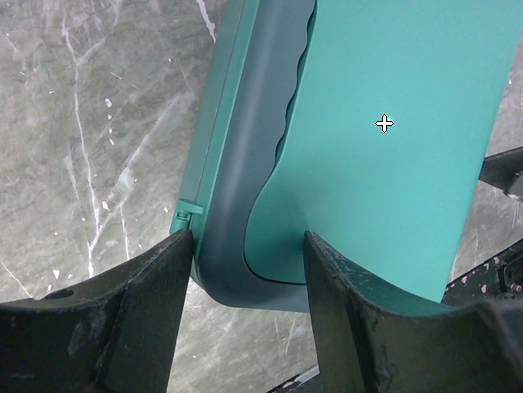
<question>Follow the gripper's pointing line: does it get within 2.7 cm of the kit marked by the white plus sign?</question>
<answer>No.</answer>
